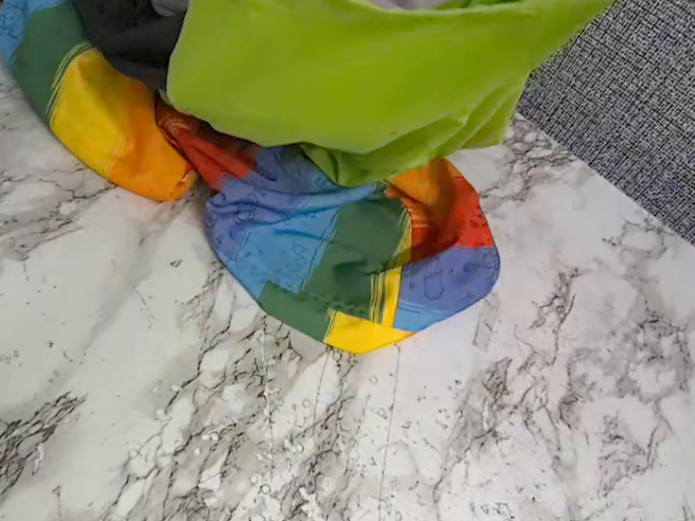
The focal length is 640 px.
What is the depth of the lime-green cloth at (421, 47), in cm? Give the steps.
True size ≈ 18.9 cm
Edges: (170, 66), (575, 37)
Size in the image = √((575 − 170)² + (66 − 37)²) = 406 px
Distance from the camera = focal length × true size / size in the image = 640 × 18.9 / 406 = 29.8 cm
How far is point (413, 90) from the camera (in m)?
0.296
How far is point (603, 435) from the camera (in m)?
0.458
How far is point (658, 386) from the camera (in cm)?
50.7
